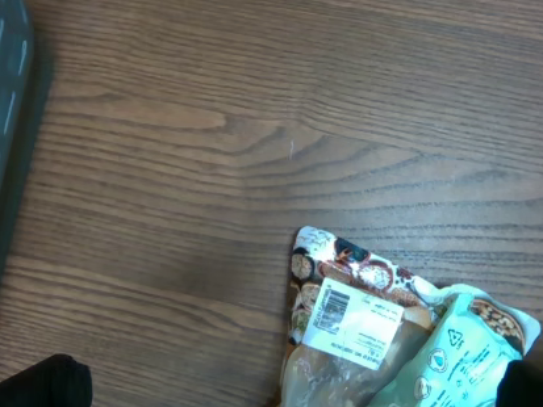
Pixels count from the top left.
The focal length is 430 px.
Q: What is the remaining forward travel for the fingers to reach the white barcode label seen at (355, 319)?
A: 12.3 centimeters
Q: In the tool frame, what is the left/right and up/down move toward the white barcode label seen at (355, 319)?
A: 3.8 centimeters to the right, 7.9 centimeters down
